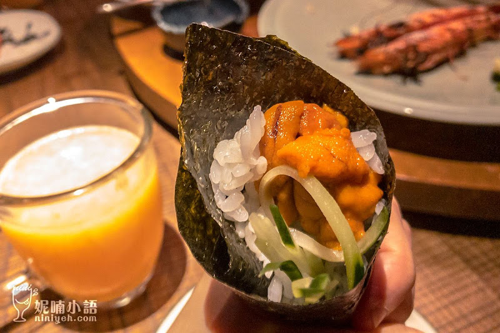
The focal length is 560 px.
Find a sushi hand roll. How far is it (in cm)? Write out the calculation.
Pixel: (278, 177)
Edge pixels: (225, 32), (338, 322)
Apparent size = sqrt((338 - 225)^2 + (322 - 32)^2) = 311 px
Physical size ≈ 9.8 cm
Depth = focal length * physical size / apparent size = 560 * 9.8 / 311 = 17.6 cm
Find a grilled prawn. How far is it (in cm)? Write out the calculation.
Pixel: (404, 27)
Edge pixels: (337, 47), (499, 5)
Apparent size = sqrt((499 - 337)^2 + (47 - 5)^2) = 167 px
Physical size ≈ 13.0 cm
Depth = focal length * physical size / apparent size = 560 * 13.0 / 167 = 43.6 cm
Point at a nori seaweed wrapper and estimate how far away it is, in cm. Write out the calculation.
Pixel: (220, 117)
Edge pixels: (237, 34), (267, 309)
Apparent size = sqrt((267 - 237)^2 + (309 - 34)^2) = 277 px
Physical size ≈ 8.9 cm
Depth = focal length * physical size / apparent size = 560 * 8.9 / 277 = 18.0 cm
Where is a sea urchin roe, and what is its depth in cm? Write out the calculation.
Pixel: (320, 160)
Edge pixels: (282, 103), (357, 239)
Apparent size = sqrt((357 - 282)^2 + (239 - 103)^2) = 155 px
Physical size ≈ 4.8 cm
Depth = focal length * physical size / apparent size = 560 * 4.8 / 155 = 17.3 cm
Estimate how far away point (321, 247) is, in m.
0.174
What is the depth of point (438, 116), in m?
0.300
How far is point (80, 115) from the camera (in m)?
0.294
